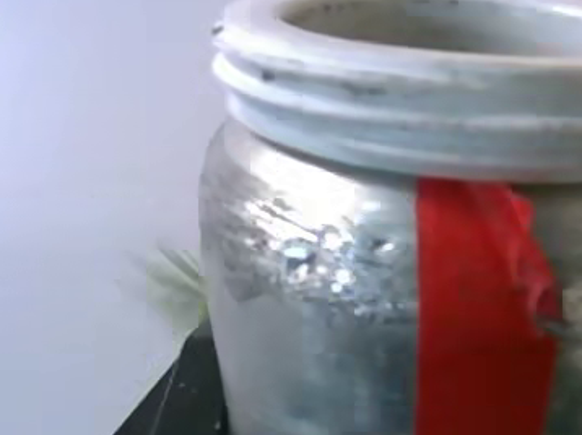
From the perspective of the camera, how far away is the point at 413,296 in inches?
2.01

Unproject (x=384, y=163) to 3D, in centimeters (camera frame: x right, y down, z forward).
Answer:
(0.8, -0.4, 5.3)

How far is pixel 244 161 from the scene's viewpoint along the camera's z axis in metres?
0.060

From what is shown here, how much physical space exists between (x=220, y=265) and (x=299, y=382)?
0.043ft

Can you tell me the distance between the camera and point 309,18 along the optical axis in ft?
0.223

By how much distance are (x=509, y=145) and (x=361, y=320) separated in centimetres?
1.8

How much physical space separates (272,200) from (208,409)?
2.3cm

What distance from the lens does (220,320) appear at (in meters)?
0.061

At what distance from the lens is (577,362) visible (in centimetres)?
5.1

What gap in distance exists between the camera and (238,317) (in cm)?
5.8

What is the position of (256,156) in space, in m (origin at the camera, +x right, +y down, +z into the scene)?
(-0.003, -0.005, 0.059)

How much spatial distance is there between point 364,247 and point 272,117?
0.014 metres

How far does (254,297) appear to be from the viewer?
0.186 ft

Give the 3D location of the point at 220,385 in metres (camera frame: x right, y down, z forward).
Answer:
(-0.007, 0.018, 0.068)

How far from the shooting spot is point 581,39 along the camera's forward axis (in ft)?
0.221

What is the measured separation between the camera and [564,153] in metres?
0.052
